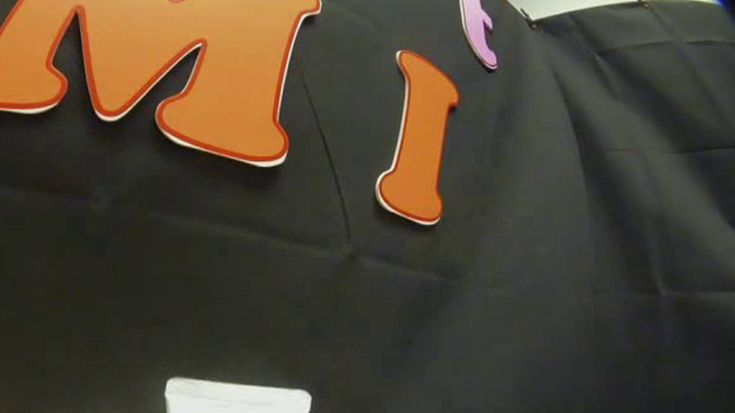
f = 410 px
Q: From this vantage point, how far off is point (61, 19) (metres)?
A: 0.302 metres
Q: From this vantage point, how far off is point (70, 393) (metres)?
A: 0.273 metres
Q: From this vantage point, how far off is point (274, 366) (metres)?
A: 0.448 metres
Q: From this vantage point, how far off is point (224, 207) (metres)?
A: 0.432 metres
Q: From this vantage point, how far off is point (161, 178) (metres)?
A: 0.380 metres
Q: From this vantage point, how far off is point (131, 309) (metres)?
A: 0.339 metres
